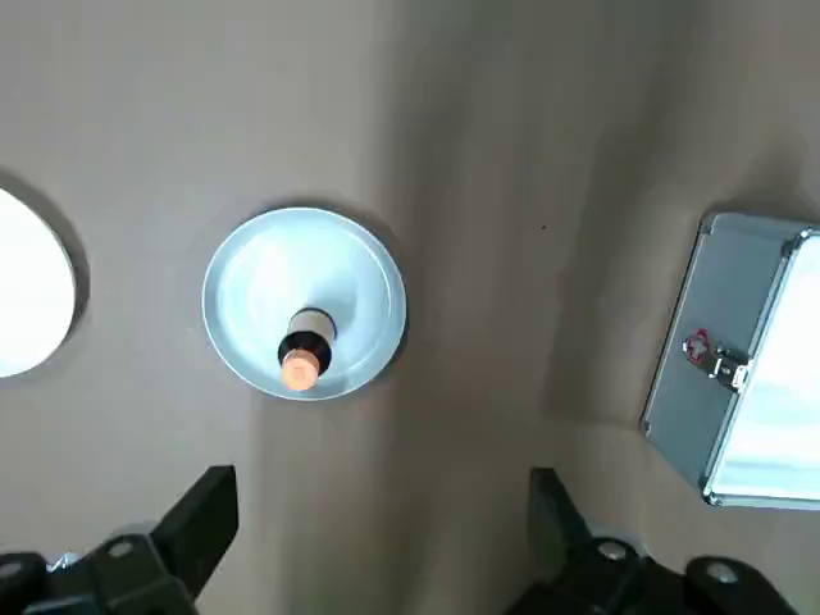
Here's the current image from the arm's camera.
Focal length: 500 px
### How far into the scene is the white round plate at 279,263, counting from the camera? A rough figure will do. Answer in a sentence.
It's about 46cm away.

